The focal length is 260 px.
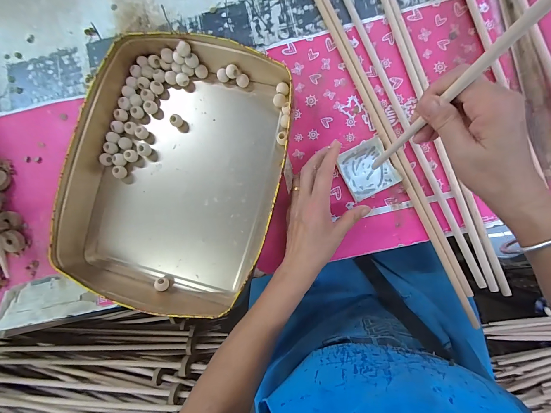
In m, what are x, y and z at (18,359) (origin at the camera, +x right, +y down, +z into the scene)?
(-0.562, 0.337, 0.586)

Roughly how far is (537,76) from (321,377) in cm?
51.0

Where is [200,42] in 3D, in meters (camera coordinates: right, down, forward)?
(-0.107, -0.235, 0.387)

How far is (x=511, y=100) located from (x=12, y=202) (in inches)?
26.37

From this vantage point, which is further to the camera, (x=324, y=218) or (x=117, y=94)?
(x=117, y=94)

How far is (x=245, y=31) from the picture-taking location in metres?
0.44

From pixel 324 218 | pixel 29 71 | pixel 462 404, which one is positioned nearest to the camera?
pixel 462 404

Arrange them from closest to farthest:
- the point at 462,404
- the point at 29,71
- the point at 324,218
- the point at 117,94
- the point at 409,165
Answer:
the point at 462,404 < the point at 324,218 < the point at 409,165 < the point at 117,94 < the point at 29,71

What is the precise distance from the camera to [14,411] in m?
0.53

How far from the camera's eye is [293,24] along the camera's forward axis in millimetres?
431

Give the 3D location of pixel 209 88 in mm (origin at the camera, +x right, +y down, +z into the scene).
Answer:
(-105, -187, 426)

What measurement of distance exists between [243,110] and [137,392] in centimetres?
59.1

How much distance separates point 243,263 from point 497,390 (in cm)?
31.0

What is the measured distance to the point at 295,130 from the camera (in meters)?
0.41

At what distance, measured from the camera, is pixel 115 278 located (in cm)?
40.1

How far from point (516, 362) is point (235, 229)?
64.9cm

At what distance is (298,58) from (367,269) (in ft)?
1.21

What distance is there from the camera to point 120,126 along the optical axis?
0.42 meters

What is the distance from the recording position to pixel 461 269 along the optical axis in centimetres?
36.3

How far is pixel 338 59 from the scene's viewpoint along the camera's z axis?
1.364ft

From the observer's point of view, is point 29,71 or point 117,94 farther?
point 29,71

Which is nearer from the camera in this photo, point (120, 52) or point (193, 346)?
point (120, 52)

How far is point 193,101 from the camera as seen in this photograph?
0.43 m
